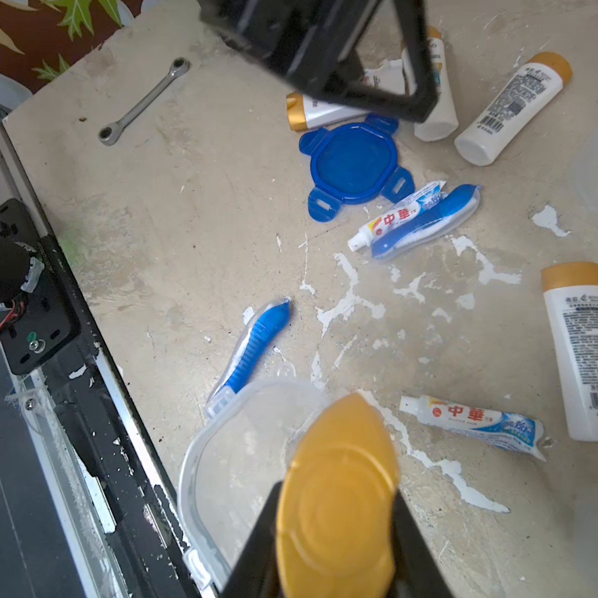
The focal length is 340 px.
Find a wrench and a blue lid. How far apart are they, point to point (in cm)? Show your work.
Wrench: at (110, 132), depth ~ 41.6 cm
Blue lid: at (357, 172), depth ~ 33.3 cm
Gap in the image plane ~ 30.3 cm
Depth gap = 41.6 - 33.3 = 8.3 cm
Total distance = sqrt(gap in the image plane**2 + depth gap**2) = sqrt(30.3**2 + 8.3**2) = 31.4 cm
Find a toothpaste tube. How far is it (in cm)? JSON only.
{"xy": [507, 431], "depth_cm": 24.2}
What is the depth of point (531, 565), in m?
0.229
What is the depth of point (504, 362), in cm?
26.7
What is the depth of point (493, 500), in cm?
24.3
